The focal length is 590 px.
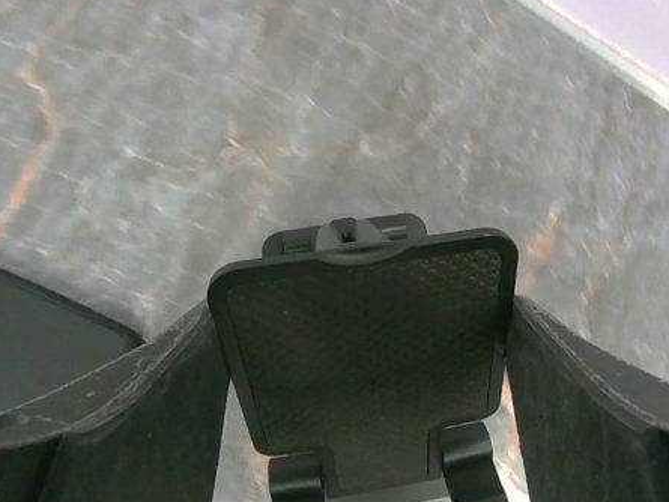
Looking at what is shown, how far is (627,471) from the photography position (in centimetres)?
7.2

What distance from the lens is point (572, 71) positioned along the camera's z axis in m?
0.310

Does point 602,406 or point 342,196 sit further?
point 342,196

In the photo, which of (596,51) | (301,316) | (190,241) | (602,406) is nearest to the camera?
(602,406)

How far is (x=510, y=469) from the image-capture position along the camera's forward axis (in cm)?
25.6

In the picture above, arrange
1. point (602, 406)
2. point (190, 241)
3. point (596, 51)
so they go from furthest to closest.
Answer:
point (596, 51) → point (190, 241) → point (602, 406)

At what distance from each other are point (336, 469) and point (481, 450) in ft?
0.143

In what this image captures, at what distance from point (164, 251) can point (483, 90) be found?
18.4cm

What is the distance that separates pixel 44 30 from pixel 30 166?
0.269 ft

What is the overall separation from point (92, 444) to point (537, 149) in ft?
0.896

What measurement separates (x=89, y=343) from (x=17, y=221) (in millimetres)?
79

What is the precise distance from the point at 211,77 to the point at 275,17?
5.1 centimetres

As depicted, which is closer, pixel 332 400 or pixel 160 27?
pixel 332 400

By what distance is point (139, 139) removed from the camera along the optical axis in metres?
0.309

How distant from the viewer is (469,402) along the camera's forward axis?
0.156 m

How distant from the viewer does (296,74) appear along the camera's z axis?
316mm

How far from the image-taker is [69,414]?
0.082 m

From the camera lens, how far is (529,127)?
0.990 ft

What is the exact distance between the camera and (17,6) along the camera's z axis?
33.5cm

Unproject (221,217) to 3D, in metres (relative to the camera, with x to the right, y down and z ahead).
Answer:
(-0.055, -0.017, 0.295)

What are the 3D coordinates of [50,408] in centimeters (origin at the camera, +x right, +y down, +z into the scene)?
(-3.9, 2.2, 8.5)

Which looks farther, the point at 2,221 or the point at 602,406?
the point at 2,221

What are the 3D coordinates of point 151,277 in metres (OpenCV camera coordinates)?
(-0.087, 0.012, 0.288)
